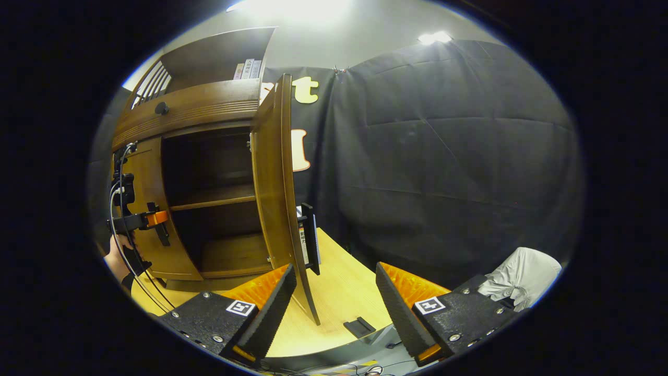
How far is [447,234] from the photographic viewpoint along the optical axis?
20.98 inches

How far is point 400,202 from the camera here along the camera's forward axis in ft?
2.28

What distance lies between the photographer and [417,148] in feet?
1.94

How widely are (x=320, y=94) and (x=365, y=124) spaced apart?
1.683 feet

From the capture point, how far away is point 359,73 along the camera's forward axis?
77.0 cm

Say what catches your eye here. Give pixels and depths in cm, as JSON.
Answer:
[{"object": "light wooden table", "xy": [339, 292], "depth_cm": 46.0}]

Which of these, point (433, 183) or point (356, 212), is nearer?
point (433, 183)

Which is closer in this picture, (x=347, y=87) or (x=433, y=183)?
(x=433, y=183)

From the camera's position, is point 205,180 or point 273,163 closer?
point 273,163

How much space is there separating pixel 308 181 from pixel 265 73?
3.012 ft

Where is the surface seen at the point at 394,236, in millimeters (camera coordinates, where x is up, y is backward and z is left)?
(-241, -736, -282)

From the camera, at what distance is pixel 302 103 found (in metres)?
0.97

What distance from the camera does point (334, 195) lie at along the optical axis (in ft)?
3.62

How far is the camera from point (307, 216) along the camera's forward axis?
0.23 metres

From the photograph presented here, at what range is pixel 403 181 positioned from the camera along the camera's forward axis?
67.0 cm

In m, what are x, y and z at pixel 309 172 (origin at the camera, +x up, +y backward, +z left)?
(0.147, -1.078, 0.170)

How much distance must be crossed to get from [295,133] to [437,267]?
1.14 metres

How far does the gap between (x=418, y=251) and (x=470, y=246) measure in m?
0.25
